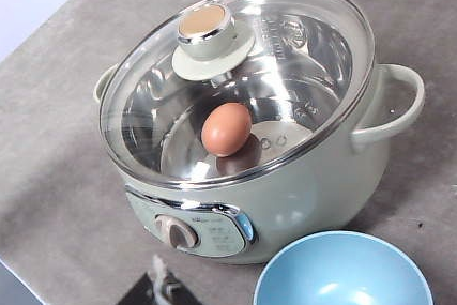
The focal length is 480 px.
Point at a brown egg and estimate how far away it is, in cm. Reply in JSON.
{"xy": [226, 132], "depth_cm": 44.9}
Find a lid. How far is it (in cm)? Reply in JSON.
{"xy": [285, 49], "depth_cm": 45.4}
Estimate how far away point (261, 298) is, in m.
0.385
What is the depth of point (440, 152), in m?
0.446
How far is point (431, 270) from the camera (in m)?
0.388
